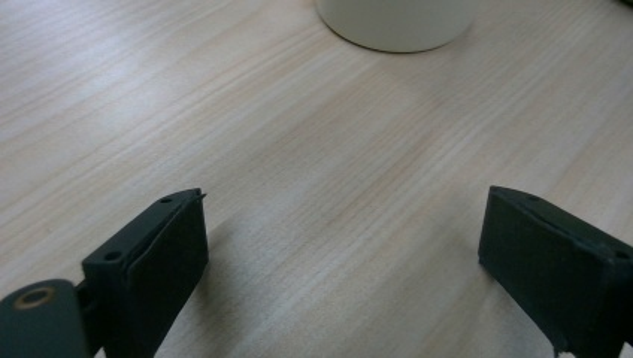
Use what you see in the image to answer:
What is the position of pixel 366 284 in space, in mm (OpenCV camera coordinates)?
(15, 32, 98)

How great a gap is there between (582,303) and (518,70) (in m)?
0.113

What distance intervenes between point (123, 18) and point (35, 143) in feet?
0.248

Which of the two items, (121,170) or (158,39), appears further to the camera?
(158,39)

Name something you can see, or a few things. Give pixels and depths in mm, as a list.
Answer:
- cream tumbler (396, 23): 135 mm

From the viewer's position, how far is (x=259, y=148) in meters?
0.121

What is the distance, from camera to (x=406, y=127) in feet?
0.411

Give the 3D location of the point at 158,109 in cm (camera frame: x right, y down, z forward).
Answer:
(-6.4, -2.8, 13.0)

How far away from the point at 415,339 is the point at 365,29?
0.121 metres

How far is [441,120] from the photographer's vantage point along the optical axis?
0.417 feet

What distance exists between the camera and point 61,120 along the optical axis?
128 mm

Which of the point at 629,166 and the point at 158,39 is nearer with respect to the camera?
the point at 629,166

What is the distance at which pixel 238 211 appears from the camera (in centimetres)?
10.9

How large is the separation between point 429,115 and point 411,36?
3.8cm

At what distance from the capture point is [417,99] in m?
0.132

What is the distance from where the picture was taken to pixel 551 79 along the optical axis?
0.137 m

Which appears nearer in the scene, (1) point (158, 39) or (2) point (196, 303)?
(2) point (196, 303)

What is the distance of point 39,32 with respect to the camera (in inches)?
6.04
